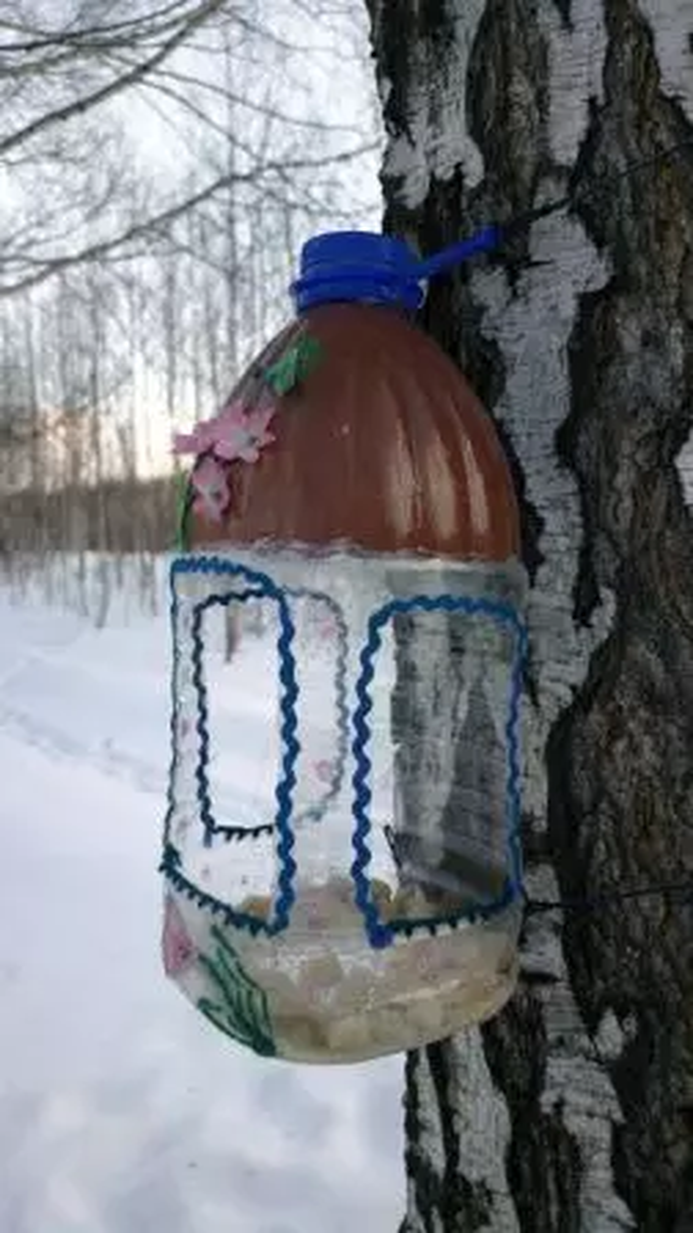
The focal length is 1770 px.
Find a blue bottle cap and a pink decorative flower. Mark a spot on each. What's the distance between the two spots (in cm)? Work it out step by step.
Blue bottle cap: pixel (356, 271), depth ~ 70.8 cm
Pink decorative flower: pixel (229, 433), depth ~ 69.8 cm
Gap in the image plane ~ 8.3 cm
Depth gap = 70.8 - 69.8 = 1.0 cm
Total distance = sqrt(gap in the image plane**2 + depth gap**2) = sqrt(8.3**2 + 1.0**2) = 8.4 cm
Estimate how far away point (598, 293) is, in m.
0.721
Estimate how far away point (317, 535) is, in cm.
67.0
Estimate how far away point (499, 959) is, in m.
0.730
